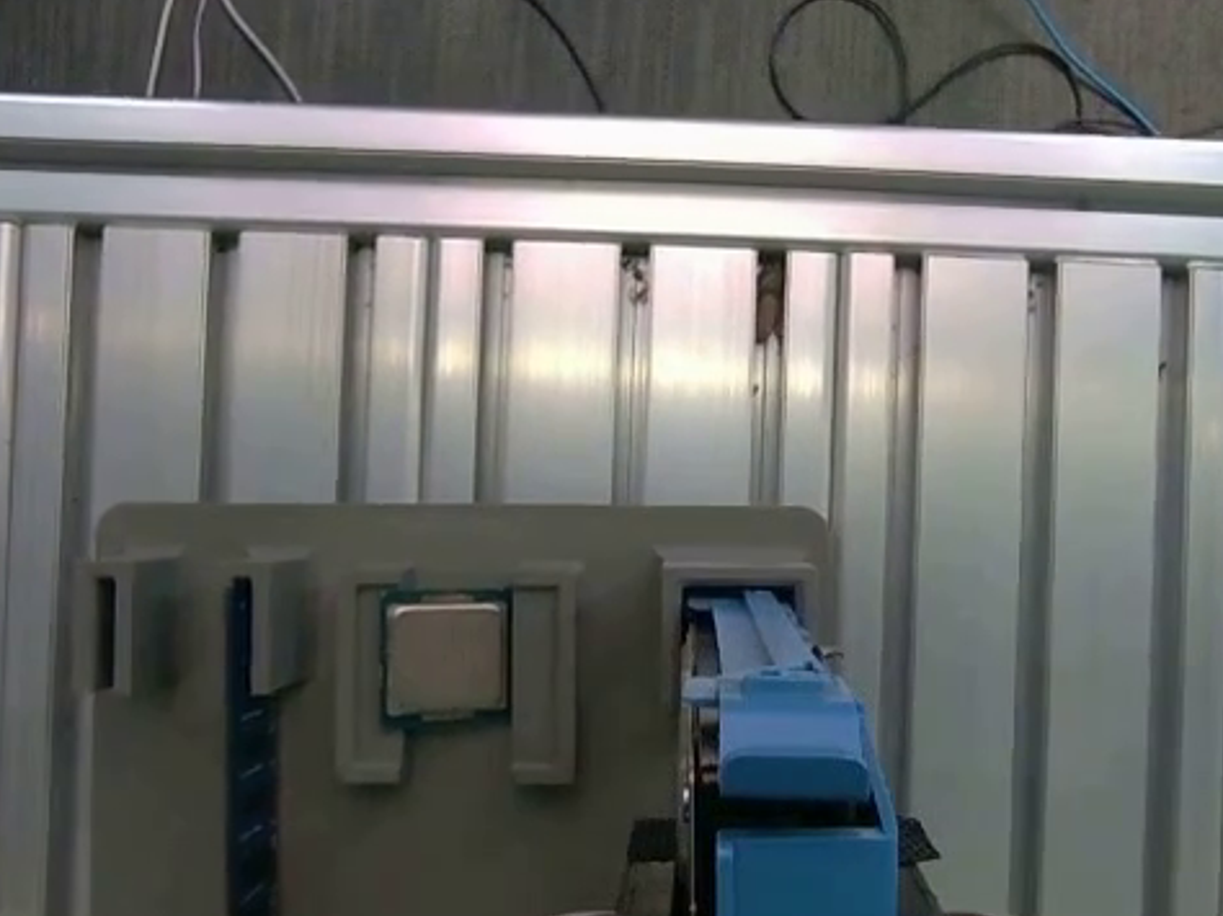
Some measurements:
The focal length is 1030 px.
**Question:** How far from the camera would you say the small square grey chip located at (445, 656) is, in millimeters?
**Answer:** 278 mm

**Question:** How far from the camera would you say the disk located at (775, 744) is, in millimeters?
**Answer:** 125 mm

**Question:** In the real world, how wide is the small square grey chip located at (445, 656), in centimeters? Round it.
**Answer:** 3 cm

